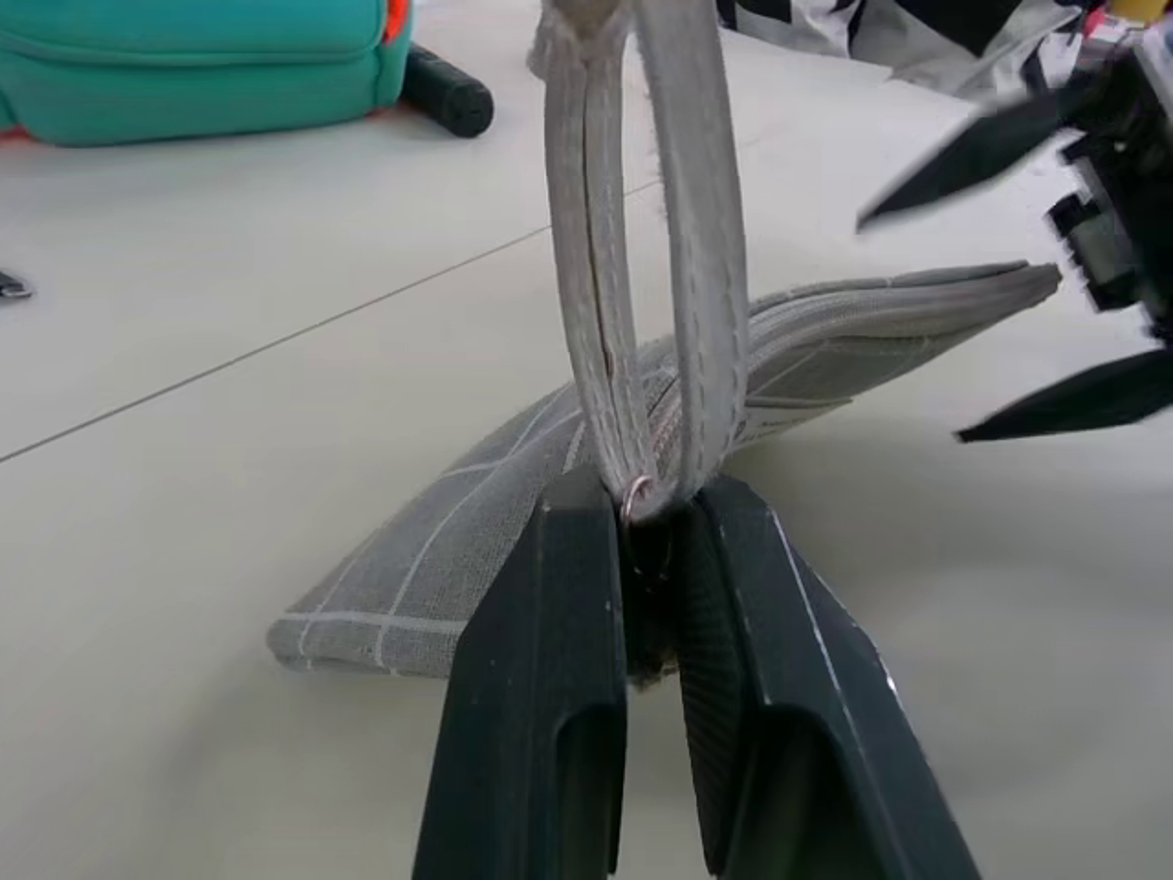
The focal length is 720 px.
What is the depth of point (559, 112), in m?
0.090
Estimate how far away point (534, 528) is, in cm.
7.1
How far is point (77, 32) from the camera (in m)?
0.324
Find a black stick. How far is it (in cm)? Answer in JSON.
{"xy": [449, 94], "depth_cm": 44.6}
